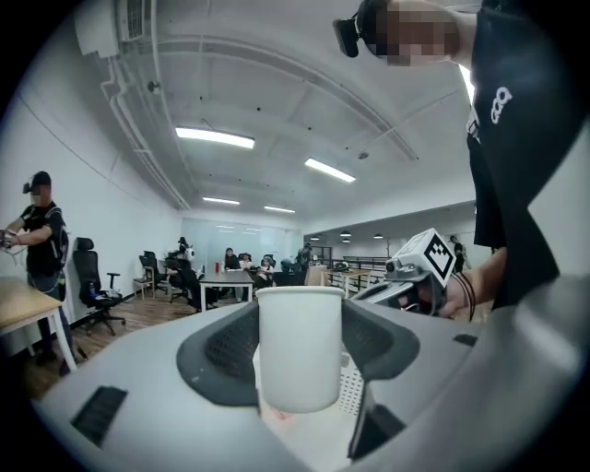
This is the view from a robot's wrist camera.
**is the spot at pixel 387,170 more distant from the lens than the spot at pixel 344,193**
No

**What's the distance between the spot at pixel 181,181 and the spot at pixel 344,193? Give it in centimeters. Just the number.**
575

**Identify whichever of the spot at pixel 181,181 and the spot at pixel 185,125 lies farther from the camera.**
spot at pixel 181,181

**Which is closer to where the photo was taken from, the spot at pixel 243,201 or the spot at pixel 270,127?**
spot at pixel 270,127

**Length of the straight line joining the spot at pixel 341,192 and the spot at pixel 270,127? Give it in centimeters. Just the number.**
318

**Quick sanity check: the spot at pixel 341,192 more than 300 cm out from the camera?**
Yes

